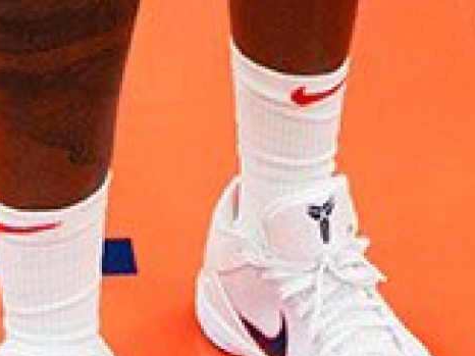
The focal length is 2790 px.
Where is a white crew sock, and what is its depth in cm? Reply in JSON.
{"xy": [284, 133], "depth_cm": 197.2}
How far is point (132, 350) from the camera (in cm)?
216.1
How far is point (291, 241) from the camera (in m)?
2.03
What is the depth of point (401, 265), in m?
2.24
